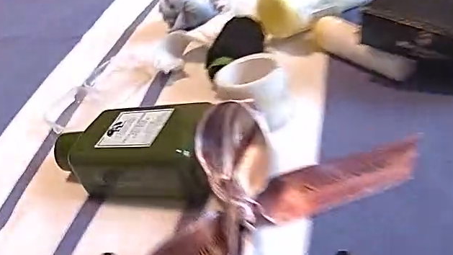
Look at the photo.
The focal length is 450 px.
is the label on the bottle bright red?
no, it's whitish
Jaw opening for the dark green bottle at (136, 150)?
44 millimetres
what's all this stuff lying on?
blue and off-white striped cloth
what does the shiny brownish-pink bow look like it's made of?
It looks like shiny satin-type ribbon.
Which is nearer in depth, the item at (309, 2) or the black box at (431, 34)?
the black box
